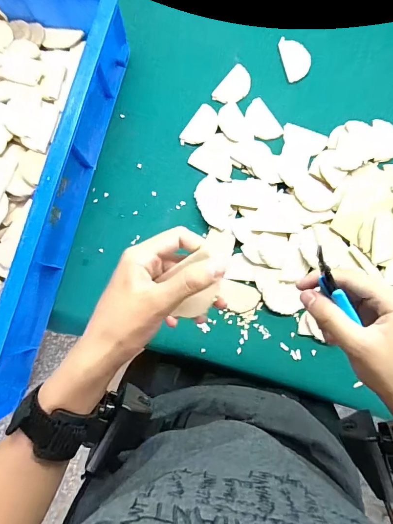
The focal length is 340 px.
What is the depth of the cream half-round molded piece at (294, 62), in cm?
55.3
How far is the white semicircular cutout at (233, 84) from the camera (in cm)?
54.5
